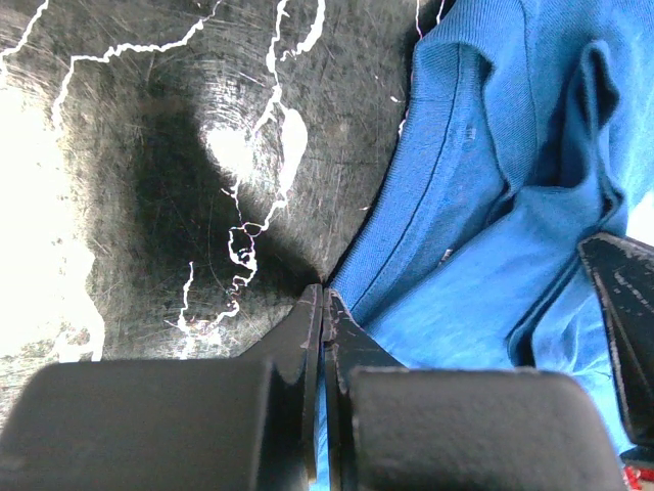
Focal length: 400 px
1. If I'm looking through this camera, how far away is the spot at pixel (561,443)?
0.030 m
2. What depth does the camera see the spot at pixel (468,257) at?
0.173 m
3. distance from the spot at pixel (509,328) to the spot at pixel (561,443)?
0.192 m
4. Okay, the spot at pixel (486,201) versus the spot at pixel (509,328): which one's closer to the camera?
The spot at pixel (486,201)
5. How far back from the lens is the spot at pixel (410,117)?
0.139 m
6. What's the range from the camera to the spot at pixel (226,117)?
0.114 m
